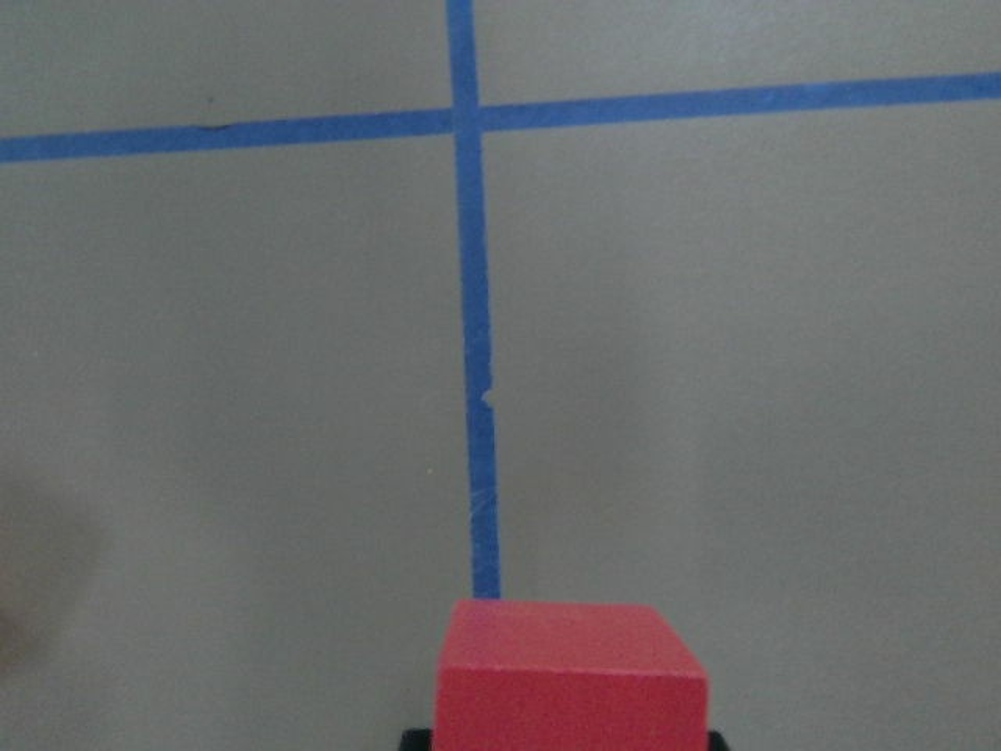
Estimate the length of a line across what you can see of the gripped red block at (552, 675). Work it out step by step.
Real span ~ 4.9 cm
Edges: (438, 675), (706, 675)
Span in the image = 706 - 438 = 268 px
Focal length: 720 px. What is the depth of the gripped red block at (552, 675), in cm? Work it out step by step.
Distance = focal length * real span / span in the image = 720 * 4.9 / 268 = 13.2 cm
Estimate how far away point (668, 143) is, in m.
0.26
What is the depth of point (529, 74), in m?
0.27
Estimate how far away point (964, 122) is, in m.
0.26
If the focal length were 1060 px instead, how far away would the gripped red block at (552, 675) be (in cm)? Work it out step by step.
Distance = focal length * real span / span in the image = 1060 * 4.9 / 268 = 19.4 cm
